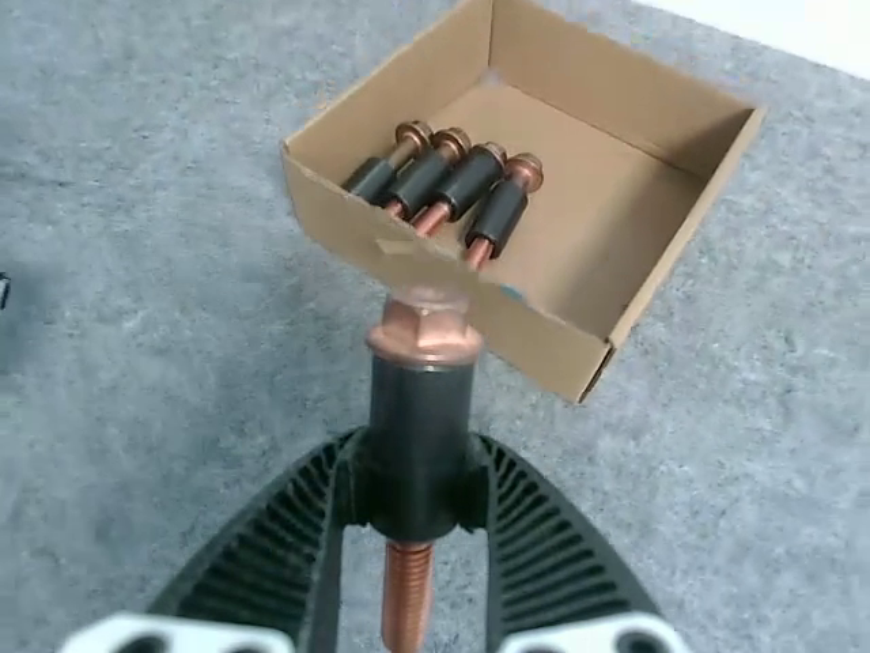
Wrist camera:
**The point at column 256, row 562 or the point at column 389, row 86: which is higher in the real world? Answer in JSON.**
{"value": "point at column 256, row 562"}

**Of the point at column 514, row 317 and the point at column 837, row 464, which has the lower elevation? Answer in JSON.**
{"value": "point at column 837, row 464"}

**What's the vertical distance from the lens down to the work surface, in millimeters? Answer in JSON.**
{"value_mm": 228}

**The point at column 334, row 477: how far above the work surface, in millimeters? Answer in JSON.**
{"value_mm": 123}

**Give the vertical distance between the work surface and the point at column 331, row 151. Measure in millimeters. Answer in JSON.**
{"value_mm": 33}

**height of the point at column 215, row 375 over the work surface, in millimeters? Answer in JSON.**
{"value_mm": 0}

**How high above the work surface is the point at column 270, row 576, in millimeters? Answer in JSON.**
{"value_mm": 136}

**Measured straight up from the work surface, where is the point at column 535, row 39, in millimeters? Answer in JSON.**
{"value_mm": 34}

